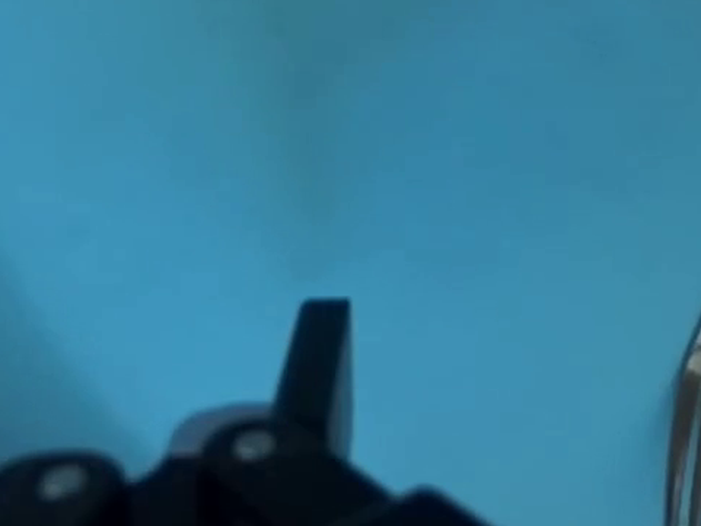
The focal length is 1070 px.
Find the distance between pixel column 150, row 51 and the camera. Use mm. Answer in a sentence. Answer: Pixel column 150, row 51 appears at a camera distance of 165 mm.
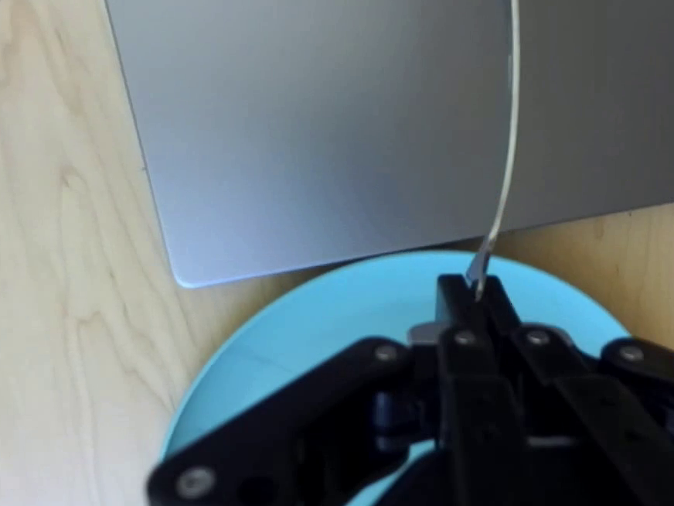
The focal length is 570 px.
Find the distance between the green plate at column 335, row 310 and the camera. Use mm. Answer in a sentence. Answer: The green plate at column 335, row 310 appears at a camera distance of 262 mm.
